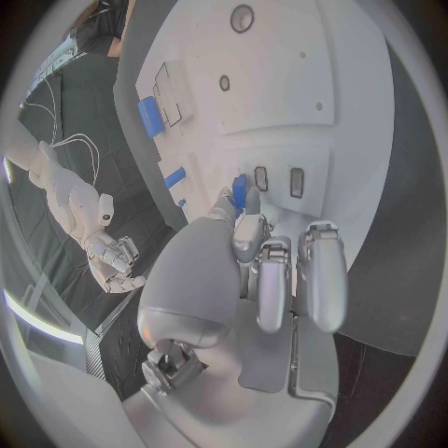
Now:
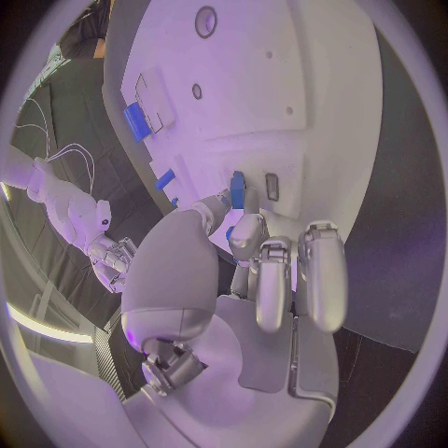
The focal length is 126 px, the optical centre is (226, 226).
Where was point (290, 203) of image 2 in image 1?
[314, 200]
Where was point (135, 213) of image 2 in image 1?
[136, 217]
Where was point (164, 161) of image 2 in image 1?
[175, 159]
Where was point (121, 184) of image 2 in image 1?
[124, 186]
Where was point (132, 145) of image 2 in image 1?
[140, 144]
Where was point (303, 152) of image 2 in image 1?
[328, 149]
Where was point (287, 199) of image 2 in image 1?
[311, 196]
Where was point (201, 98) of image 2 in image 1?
[228, 90]
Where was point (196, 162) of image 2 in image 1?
[211, 160]
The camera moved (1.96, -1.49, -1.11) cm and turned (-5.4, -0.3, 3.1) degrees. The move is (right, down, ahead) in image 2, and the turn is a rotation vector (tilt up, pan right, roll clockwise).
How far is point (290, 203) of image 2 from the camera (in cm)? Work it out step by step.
In image 1: (314, 200)
Lens distortion: too large to triangulate
Depth ≈ 10.4 cm
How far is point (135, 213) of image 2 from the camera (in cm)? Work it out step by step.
In image 1: (136, 217)
Lens distortion: too large to triangulate
Depth ≈ 97.0 cm
